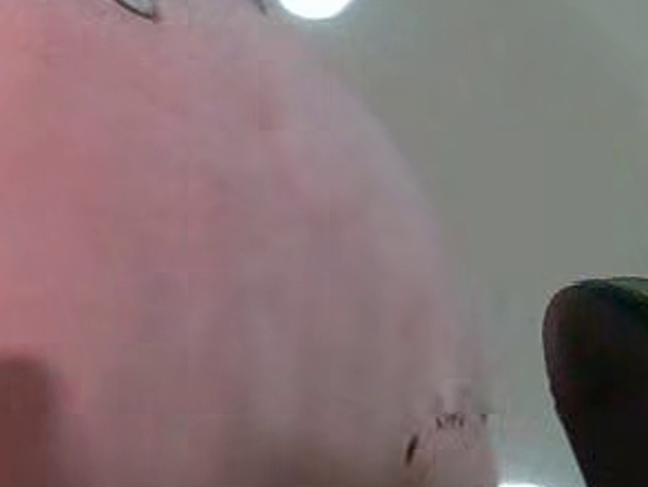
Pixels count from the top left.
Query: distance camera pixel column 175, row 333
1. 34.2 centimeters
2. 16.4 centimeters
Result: 2. 16.4 centimeters
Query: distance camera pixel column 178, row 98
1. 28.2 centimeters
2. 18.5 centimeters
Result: 2. 18.5 centimeters
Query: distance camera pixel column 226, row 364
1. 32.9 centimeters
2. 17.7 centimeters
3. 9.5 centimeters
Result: 2. 17.7 centimeters
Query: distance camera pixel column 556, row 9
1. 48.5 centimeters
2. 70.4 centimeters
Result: 1. 48.5 centimeters
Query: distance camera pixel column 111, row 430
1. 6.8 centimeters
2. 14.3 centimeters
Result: 2. 14.3 centimeters
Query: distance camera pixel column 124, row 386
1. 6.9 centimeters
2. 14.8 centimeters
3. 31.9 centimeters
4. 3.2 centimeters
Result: 2. 14.8 centimeters
